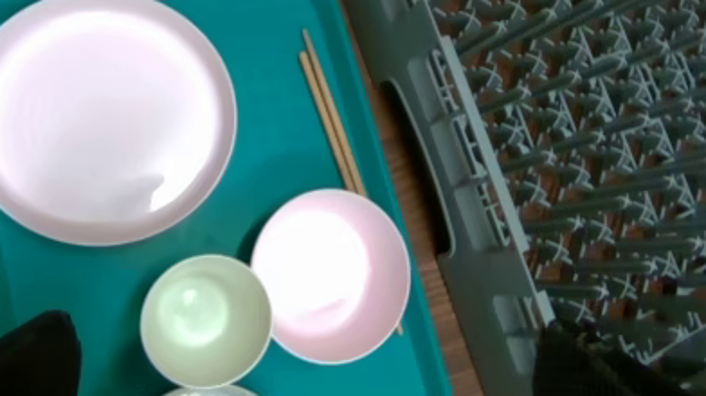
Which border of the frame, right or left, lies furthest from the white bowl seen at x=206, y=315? right
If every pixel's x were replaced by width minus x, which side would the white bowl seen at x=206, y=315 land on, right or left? right
